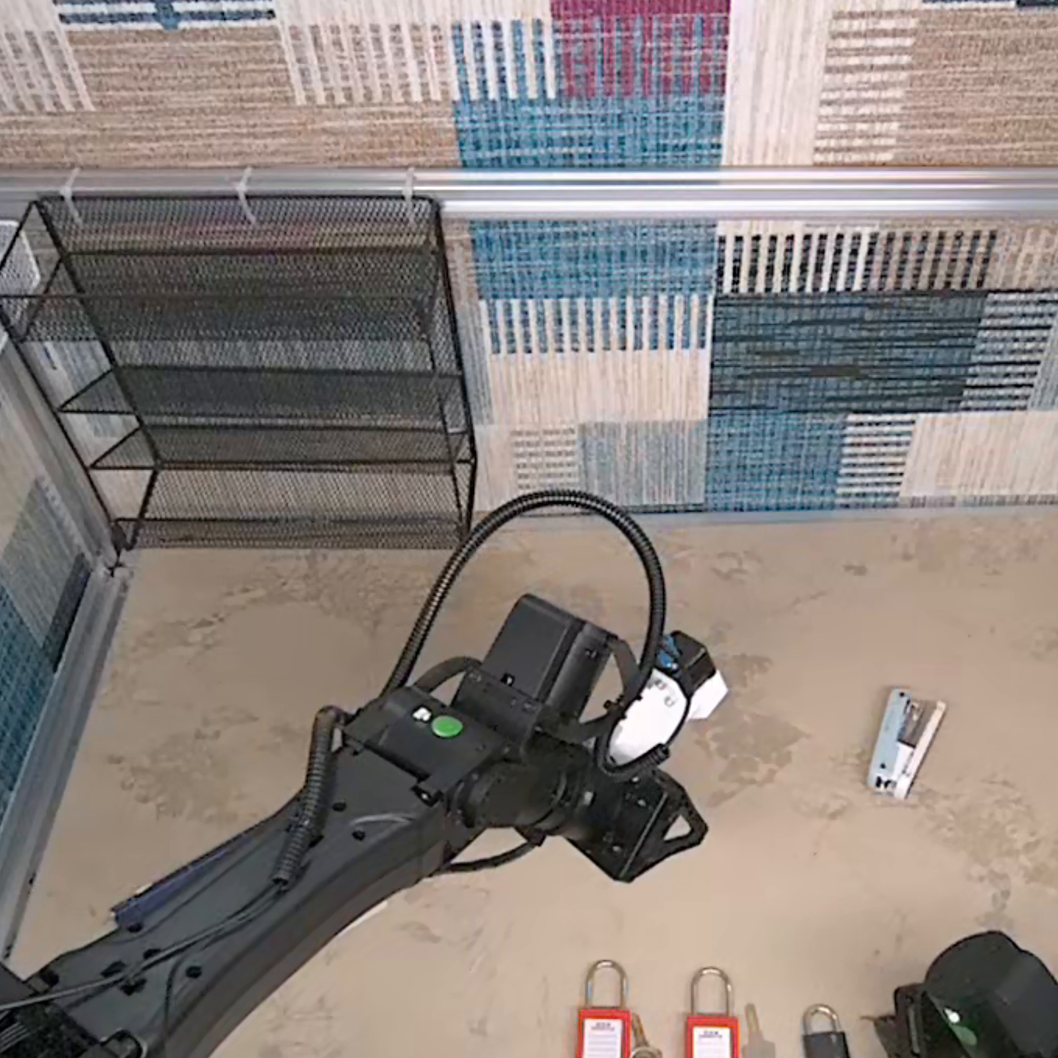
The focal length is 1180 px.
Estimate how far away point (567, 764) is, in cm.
68.1
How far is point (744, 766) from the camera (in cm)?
104.6
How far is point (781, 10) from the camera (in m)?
0.881
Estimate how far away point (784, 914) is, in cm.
94.4
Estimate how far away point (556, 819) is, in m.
0.681
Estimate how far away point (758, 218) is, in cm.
102.9
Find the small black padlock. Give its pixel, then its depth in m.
(828, 1050), 0.882 m
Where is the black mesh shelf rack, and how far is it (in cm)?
(241, 372), 113.2 cm
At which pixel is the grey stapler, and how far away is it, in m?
(910, 724), 1.050 m
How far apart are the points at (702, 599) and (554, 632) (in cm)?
55.6
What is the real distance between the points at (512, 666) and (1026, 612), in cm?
70.3
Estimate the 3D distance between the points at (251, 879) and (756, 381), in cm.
80.2
